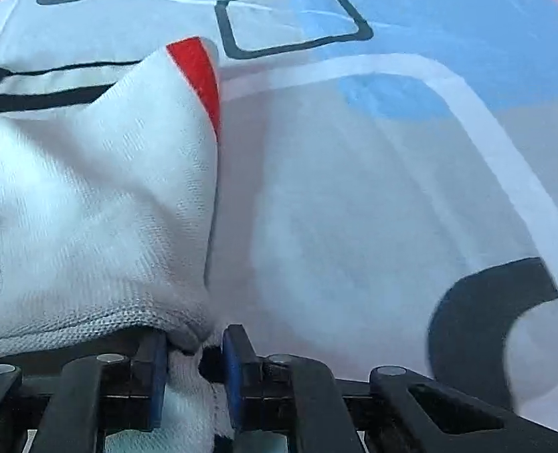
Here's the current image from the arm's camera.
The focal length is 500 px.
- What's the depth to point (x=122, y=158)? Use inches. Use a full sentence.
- From the look of it, point (x=122, y=158) is 9.3 inches from the camera.
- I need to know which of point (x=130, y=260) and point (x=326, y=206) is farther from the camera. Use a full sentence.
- Between point (x=130, y=260) and point (x=326, y=206), the greater distance from the camera belongs to point (x=326, y=206).
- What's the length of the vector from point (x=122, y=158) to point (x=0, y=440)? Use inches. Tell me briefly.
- The 3D distance between point (x=122, y=158) and point (x=0, y=440) comes to 7.3 inches.
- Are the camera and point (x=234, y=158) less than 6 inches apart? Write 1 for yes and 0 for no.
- 0
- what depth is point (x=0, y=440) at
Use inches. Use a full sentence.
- From where the picture was taken, point (x=0, y=440) is about 2.6 inches away.
